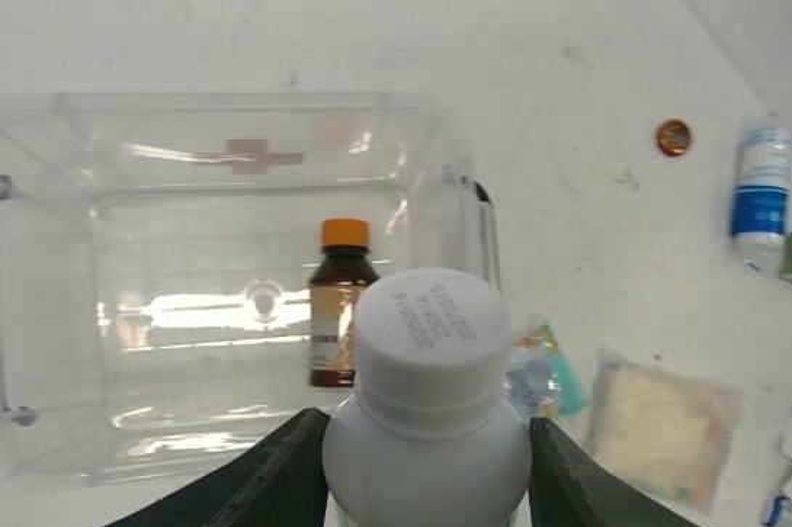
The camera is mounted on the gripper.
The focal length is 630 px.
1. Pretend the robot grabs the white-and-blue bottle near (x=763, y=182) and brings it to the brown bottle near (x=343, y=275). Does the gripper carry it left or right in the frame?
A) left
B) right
A
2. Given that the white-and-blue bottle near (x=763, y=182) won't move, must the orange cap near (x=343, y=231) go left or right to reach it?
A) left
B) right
B
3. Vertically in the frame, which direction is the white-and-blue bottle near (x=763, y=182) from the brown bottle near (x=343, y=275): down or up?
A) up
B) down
A
